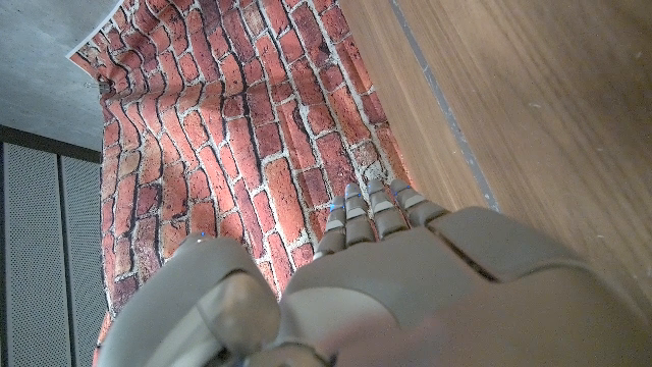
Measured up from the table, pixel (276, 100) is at 241mm.
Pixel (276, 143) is 266mm above the table.
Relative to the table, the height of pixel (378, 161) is 58mm.
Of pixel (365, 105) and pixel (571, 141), pixel (571, 141) is lower.
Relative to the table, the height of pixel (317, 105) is 144mm.
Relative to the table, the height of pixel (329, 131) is 136mm.
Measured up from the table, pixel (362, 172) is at 97mm.
